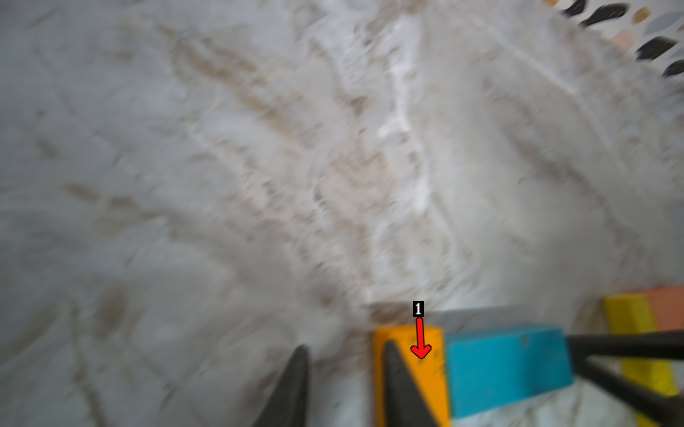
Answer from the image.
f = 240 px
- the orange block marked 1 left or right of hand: Right
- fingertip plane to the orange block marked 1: 6mm
